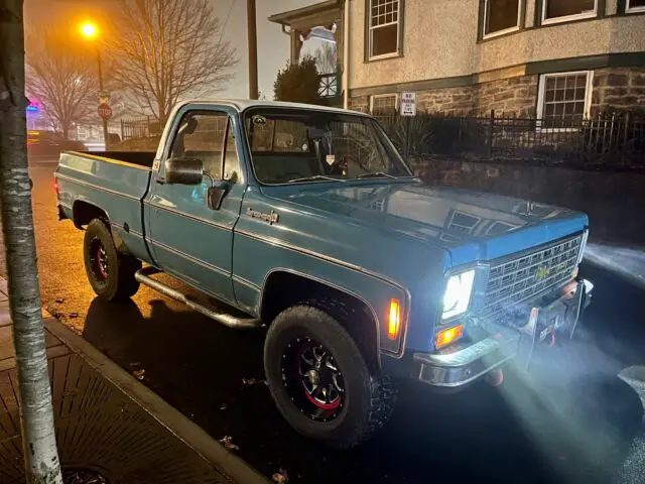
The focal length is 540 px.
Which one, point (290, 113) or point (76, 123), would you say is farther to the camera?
point (76, 123)

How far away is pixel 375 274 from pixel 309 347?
778 millimetres

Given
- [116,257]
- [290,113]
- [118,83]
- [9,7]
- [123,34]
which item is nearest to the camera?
[9,7]

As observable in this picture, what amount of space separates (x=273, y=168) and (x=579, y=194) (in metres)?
8.12

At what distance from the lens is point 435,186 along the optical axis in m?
4.67

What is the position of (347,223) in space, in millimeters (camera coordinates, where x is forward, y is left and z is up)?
(2990, -137, 103)

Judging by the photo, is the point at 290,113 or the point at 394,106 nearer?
the point at 290,113

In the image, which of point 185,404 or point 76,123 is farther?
point 76,123

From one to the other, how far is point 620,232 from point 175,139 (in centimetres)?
824

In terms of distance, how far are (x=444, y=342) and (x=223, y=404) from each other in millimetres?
1744

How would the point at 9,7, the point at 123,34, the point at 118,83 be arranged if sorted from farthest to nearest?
the point at 118,83, the point at 123,34, the point at 9,7

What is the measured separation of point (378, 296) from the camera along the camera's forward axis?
275 cm

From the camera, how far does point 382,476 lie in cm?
301

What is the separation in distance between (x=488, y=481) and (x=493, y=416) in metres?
0.75

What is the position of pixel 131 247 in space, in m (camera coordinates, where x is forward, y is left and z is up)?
(4.98, 1.76, -0.05)

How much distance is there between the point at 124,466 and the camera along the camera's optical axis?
2.83 meters

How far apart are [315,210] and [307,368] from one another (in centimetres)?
98

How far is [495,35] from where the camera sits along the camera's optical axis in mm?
14625

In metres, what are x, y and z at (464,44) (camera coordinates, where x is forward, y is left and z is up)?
(15.66, -4.10, 5.71)

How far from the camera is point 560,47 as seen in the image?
12883 mm

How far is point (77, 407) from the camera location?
11.1ft

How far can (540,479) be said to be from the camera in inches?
118

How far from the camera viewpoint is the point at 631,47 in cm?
1196
